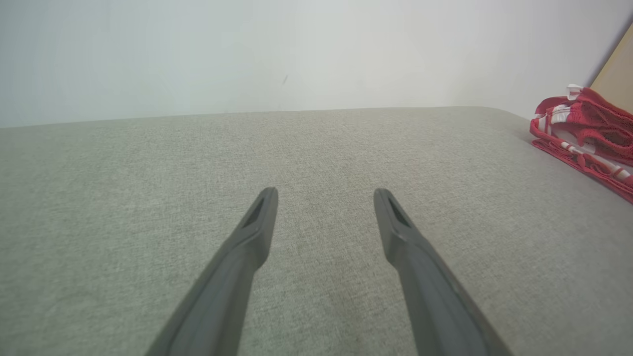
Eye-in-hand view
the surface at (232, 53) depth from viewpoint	43.8 cm
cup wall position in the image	Cup wall not found
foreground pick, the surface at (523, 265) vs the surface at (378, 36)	The surface at (523, 265)
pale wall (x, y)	(296, 50)
